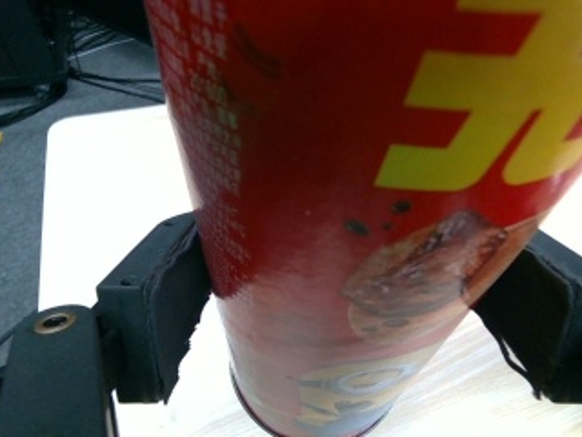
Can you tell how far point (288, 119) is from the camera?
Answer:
Around 4.2cm.
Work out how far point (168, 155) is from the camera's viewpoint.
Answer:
Around 44.0cm.
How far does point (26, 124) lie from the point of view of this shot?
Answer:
Around 143.9cm.
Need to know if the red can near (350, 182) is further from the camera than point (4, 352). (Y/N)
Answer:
N.
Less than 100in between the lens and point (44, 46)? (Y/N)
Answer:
Y.
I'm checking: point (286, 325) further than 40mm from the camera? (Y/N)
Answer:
Y.
